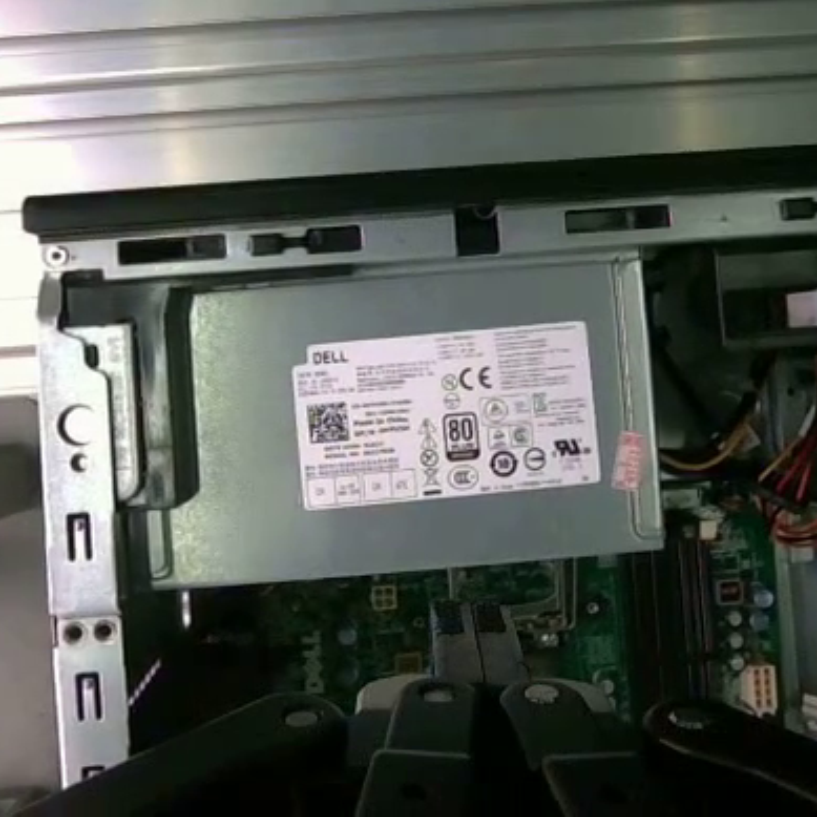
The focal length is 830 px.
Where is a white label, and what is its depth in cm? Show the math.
Location: (465, 412)
Opposite edges: (296, 428), (591, 403)
Size in the image = √((591 - 296)² + (428 - 403)²) = 296 px
True size ≈ 7.7 cm
Depth = focal length × true size / size in the image = 830 × 7.7 / 296 = 21.6 cm
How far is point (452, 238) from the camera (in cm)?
20.9
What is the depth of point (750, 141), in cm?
38.3
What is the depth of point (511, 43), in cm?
38.1
